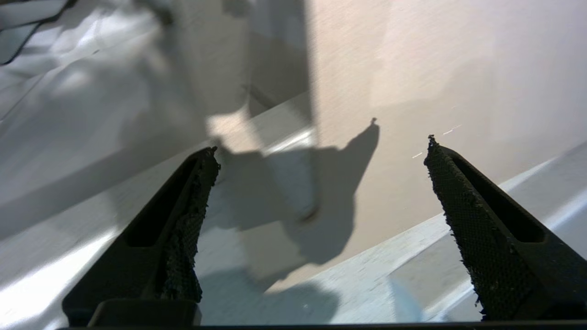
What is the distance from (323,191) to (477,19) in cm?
11.8

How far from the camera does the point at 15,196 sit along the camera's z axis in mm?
225

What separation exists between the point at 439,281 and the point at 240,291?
0.163 meters

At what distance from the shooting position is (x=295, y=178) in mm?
150

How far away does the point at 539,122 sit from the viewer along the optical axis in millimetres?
223

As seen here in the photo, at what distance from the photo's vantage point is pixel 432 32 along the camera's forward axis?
14.1cm

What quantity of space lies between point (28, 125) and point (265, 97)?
40.6cm

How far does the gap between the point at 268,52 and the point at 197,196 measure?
64 mm

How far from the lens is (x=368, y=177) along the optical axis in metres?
0.172

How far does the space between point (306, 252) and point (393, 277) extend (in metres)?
0.109

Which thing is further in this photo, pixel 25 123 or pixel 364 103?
pixel 25 123

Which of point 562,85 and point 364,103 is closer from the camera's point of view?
point 364,103

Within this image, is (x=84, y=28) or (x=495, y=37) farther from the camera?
(x=84, y=28)

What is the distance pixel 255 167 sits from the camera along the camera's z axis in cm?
13.9

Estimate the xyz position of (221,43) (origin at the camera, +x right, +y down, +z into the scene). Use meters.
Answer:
(-0.027, -0.046, 0.112)

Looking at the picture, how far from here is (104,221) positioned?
0.441ft

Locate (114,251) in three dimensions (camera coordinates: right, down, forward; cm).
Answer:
(-4.4, 2.1, 7.1)

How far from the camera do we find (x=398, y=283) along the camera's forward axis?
245mm

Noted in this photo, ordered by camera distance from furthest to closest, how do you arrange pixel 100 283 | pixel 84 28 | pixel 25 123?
pixel 84 28, pixel 25 123, pixel 100 283

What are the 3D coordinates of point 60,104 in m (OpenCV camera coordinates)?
(-0.328, -0.086, 0.412)

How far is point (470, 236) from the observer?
0.091 metres

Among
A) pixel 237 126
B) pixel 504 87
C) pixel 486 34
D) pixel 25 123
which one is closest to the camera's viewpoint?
pixel 237 126

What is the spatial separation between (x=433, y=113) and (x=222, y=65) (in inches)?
4.74
